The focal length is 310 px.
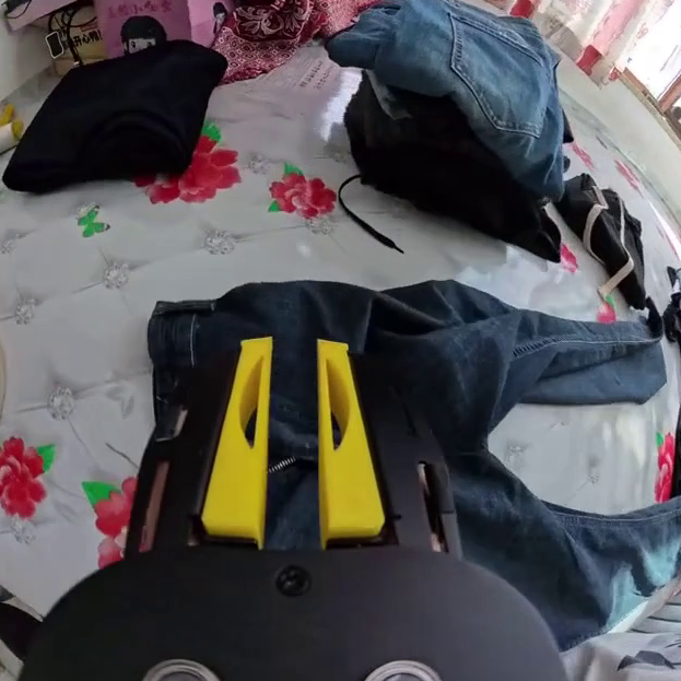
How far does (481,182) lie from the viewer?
0.36 m

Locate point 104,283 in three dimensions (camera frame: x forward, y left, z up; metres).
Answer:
(0.272, 0.258, 0.064)

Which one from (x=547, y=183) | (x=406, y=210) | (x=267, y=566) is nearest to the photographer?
(x=267, y=566)

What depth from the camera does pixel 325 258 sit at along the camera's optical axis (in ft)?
1.15

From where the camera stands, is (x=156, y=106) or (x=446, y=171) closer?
(x=156, y=106)

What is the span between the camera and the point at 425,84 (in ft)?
0.82

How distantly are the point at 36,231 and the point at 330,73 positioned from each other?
2.150 ft

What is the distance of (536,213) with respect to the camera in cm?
40.0

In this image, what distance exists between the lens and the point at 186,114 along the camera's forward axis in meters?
0.30

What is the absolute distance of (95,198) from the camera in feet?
0.98

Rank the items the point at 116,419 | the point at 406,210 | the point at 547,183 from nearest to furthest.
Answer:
the point at 116,419 → the point at 547,183 → the point at 406,210

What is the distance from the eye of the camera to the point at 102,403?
236 millimetres

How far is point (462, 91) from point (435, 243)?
0.20 meters

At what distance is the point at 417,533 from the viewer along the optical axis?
0.06 meters

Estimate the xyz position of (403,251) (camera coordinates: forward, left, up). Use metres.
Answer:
(0.388, -0.084, 0.114)

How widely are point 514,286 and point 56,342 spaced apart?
60.9 cm

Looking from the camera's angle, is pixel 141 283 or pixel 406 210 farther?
pixel 406 210

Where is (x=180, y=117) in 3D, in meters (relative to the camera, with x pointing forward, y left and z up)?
(0.288, 0.188, 0.280)

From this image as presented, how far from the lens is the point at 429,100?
0.28 metres

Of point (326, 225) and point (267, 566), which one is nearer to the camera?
point (267, 566)

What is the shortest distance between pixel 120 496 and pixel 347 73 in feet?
2.83

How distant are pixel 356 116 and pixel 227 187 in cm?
22.1

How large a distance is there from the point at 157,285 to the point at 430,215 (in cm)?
37.9
